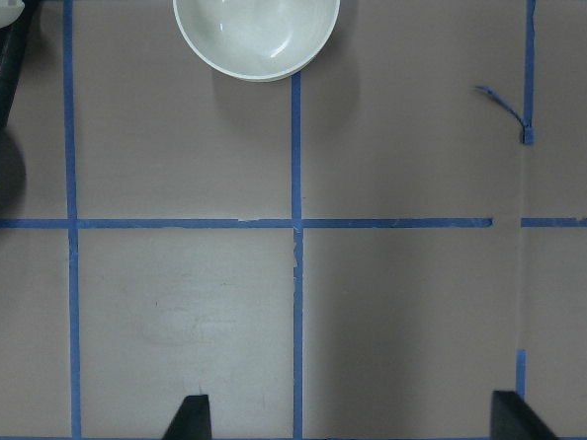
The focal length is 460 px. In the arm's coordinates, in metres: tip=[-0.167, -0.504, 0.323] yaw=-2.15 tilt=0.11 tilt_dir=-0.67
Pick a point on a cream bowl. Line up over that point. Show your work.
Cream bowl: pixel (256, 35)
Going straight down, the gripper lands at: (323, 292)
Gap right in the picture ≈ -0.065 m
Gap up in the picture ≈ 0.269 m
Picture right, in the arm's axes = (cos(yaw), sin(yaw)) = (cos(-2.15), sin(-2.15)) = (-0.547, -0.837)
Picture up, in the arm's axes = (-sin(yaw), cos(yaw)) = (0.837, -0.547)
Move = gap right · picture right + gap up · picture up = -0.065 · (-0.547, -0.837) + 0.269 · (0.837, -0.547) = (0.261, -0.093) m
Target = tip + move = (-0.167, -0.504) + (0.261, -0.093) = (0.094, -0.597) m
Distance to move = √(0.261² + (-0.093)²) = 0.277 m
Already lined up (within 0.02 m)? 0.277 ≥ 0.02, so no
